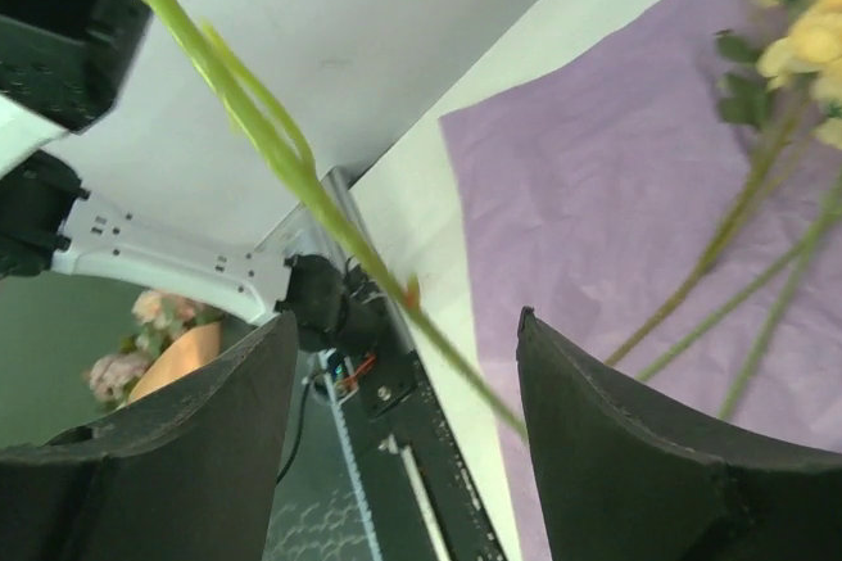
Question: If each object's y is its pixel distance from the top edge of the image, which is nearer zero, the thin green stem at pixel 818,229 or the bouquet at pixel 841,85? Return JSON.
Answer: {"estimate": "the bouquet"}

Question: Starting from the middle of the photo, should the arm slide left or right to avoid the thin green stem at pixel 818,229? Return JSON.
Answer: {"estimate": "left"}

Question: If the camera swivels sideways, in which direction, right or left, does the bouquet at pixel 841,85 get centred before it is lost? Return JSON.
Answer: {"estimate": "right"}

